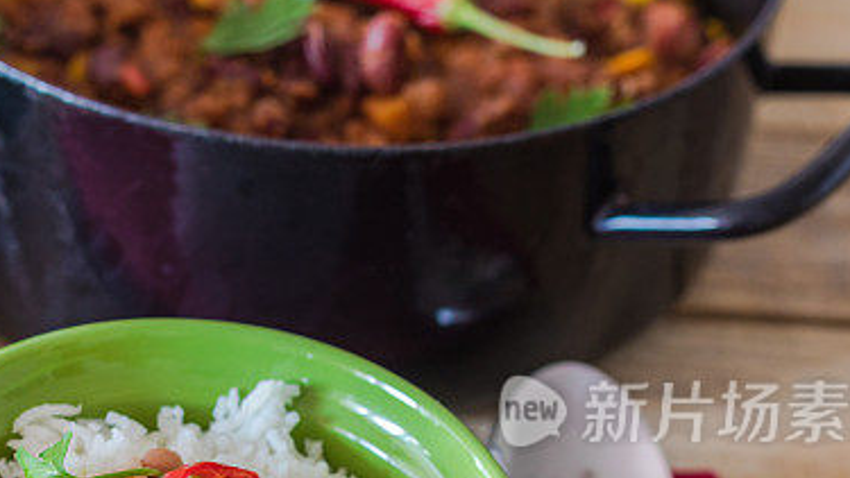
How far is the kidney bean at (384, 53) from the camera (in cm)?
90.0
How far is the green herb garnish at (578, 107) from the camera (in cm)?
89.5
